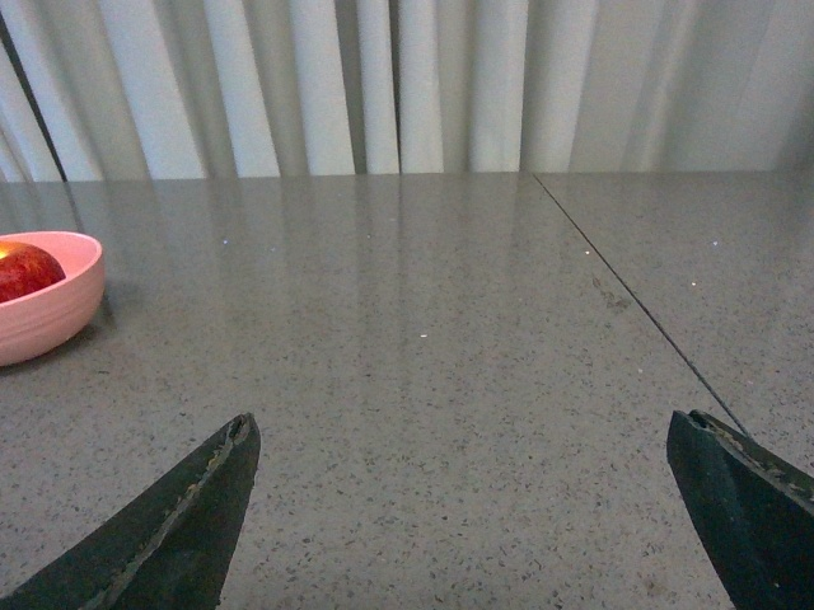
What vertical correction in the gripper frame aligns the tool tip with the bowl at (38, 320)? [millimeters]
Down: 91 millimeters.

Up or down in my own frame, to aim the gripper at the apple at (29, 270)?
Down.

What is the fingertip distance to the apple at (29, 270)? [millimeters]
About 352 millimeters.

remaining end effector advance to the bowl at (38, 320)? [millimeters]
About 189 millimeters.

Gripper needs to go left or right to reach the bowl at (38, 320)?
Left.

